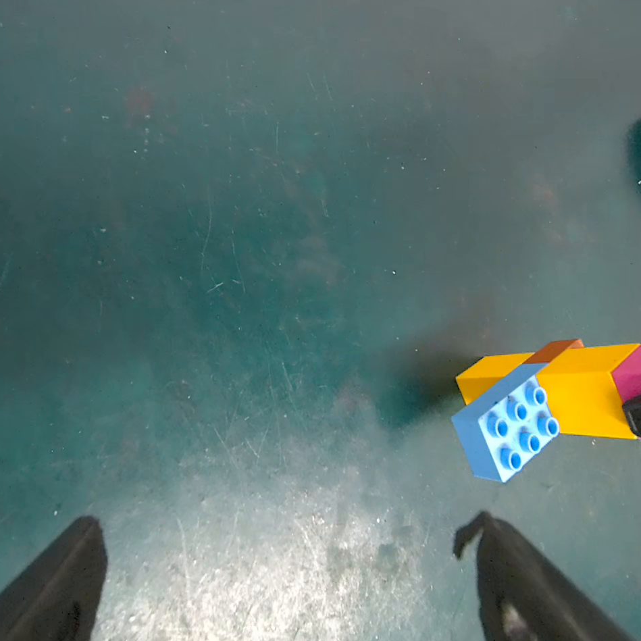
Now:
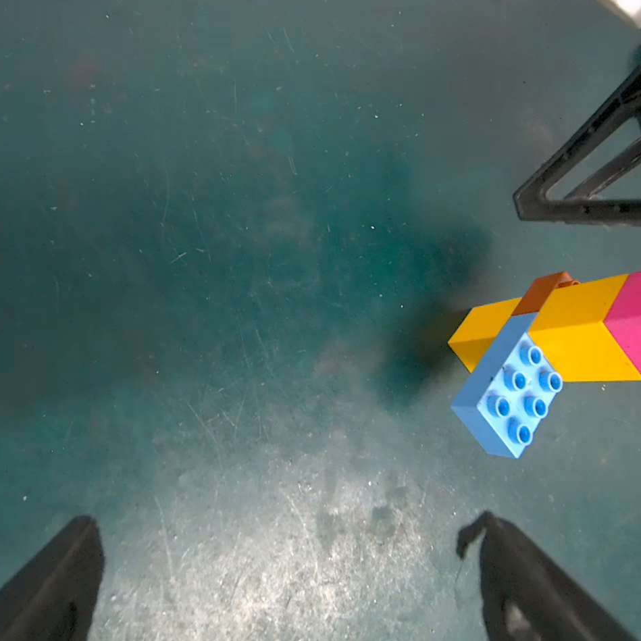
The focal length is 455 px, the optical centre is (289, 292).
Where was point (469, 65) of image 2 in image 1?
[487, 127]
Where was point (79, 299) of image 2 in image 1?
[120, 320]
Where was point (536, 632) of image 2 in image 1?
on the gripper
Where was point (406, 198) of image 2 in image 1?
[425, 248]
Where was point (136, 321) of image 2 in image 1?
[172, 346]
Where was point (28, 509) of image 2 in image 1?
[57, 524]
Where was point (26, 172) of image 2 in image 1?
[79, 193]
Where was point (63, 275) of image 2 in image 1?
[108, 295]
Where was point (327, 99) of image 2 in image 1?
[359, 148]
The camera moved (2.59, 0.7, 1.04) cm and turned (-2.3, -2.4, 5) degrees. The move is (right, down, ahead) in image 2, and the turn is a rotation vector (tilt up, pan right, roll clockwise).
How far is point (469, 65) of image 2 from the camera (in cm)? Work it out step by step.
In image 1: (487, 127)
Lens distortion: small, but non-square pixels can throw off triangulation
Depth by eye ≈ 32.5 cm
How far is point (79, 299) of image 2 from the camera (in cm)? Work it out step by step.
In image 1: (120, 320)
Lens distortion: small
Without the rotation = (120, 320) rotated by (2.3, 2.4, -5) degrees = (144, 315)
Disparity in x = 144 - 79 = 65 px
Pixels from centre = 144 - 289 = -145 px
Depth = (focal length × move right - pixels from centre × move ahead) / disparity = (455 × 2.59 - (-145) × 1.04) / 65 = (1178.45 - (-150.8)) / 65 = 1329.25 / 65 = 20.4 cm
